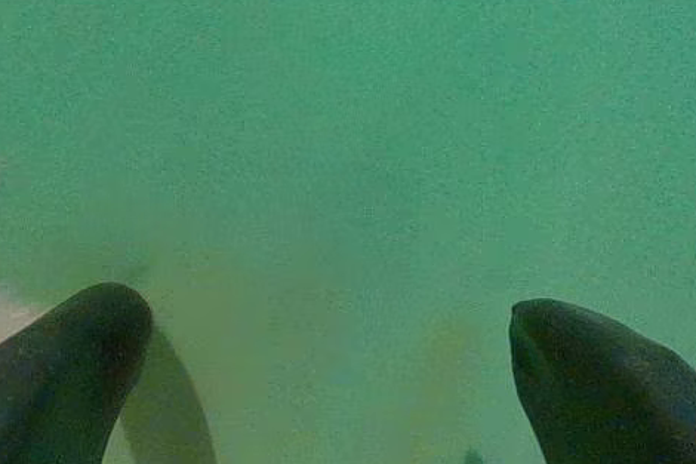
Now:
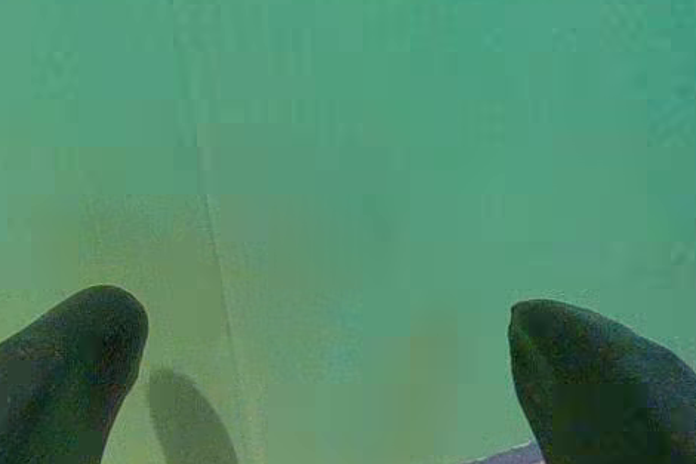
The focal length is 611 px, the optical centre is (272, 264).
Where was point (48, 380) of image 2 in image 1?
on the gripper
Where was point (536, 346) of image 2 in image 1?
on the gripper
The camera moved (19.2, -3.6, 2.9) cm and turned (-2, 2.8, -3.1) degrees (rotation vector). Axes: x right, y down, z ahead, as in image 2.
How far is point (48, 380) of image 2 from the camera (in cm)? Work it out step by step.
Same point in image 1: it moves with the camera, so can't triangulate
Estimated depth ≈ 7.1 cm
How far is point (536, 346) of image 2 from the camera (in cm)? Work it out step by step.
Same point in image 1: it moves with the camera, so can't triangulate
Estimated depth ≈ 9.5 cm
